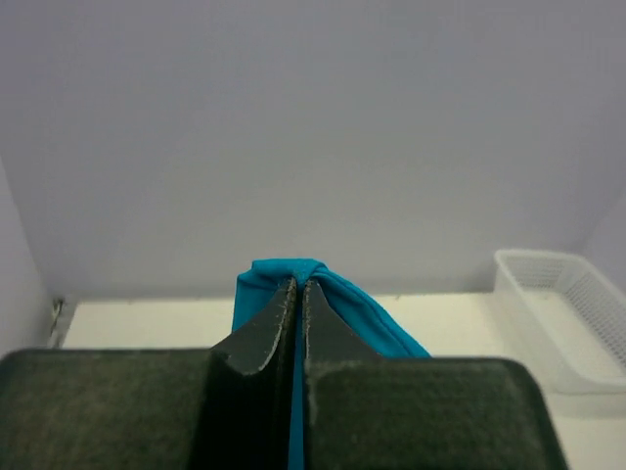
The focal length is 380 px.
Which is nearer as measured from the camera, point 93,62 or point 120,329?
point 93,62

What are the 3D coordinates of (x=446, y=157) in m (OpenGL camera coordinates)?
(0.233, 0.149, -0.698)

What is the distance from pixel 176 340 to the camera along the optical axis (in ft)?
2.25

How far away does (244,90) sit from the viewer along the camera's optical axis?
0.55 m

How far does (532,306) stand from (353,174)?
46.0 cm

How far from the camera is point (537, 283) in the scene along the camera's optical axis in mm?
965

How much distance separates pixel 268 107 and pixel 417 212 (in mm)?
365

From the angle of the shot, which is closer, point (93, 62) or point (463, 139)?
point (93, 62)

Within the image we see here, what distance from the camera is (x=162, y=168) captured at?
599 millimetres

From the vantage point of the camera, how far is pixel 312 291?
0.13 m

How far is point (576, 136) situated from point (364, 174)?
0.43m

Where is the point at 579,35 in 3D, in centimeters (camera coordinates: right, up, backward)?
(41.9, 32.5, -60.6)

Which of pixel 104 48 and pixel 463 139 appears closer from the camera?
pixel 104 48

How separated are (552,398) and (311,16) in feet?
2.59

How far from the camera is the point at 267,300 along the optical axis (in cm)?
15.9

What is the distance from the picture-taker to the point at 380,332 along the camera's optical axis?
0.15 m

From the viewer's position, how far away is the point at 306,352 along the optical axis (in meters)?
0.08
